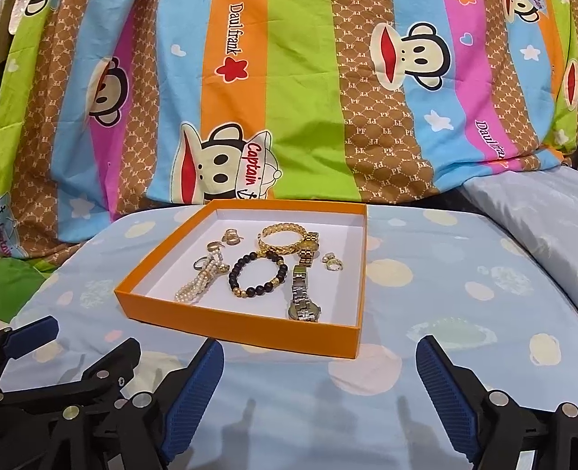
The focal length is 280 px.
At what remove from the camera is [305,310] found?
0.208m

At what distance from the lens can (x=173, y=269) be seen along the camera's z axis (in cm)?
28.8

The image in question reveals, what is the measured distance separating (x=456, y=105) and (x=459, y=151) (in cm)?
14.6

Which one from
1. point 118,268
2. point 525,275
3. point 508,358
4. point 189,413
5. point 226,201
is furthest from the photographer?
point 226,201

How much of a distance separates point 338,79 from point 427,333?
50.1 centimetres

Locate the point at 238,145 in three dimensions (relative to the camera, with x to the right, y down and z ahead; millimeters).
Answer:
(-100, -173, 517)

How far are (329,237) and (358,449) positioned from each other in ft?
0.774

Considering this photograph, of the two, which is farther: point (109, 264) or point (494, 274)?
point (109, 264)

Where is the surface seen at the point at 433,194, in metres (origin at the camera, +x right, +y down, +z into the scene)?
(0.242, -0.075, 0.430)

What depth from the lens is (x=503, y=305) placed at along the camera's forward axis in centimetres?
19.2

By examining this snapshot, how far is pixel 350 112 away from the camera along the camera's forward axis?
49.2 cm

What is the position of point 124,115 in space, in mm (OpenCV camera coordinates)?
(-413, -306, 567)

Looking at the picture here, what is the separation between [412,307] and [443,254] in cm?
10.0

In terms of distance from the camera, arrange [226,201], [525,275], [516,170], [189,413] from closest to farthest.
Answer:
[189,413] < [525,275] < [226,201] < [516,170]

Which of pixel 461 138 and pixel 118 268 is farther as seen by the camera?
pixel 461 138

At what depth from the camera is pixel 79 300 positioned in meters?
0.250

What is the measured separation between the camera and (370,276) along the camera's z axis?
9.86 inches

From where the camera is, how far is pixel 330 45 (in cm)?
50.4

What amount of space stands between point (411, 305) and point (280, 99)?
1.501ft

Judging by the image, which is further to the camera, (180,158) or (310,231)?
(180,158)

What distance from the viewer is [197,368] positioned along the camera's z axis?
3.42 inches

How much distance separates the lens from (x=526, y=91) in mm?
471

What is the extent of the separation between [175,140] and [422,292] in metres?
0.517
